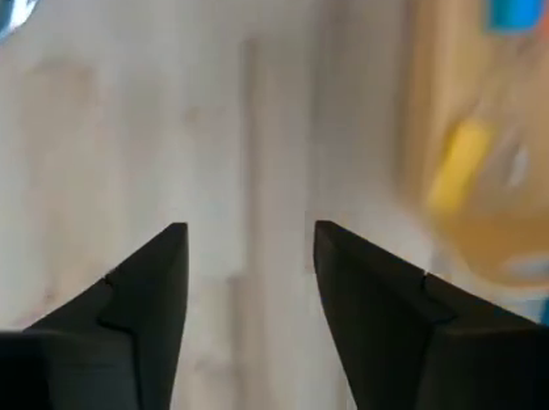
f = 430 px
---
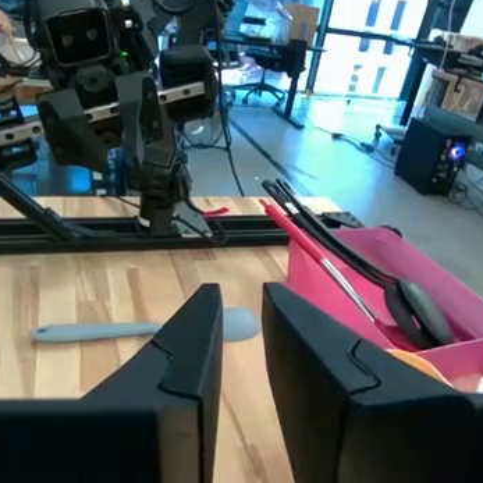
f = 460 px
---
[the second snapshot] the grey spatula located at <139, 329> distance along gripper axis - 0.364 m.
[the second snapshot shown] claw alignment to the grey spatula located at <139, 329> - Left: 0.088 m, down: 0.243 m.
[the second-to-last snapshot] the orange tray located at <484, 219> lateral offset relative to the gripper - Right: 0.156 m.
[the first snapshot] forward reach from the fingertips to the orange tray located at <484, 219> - 0.143 m.
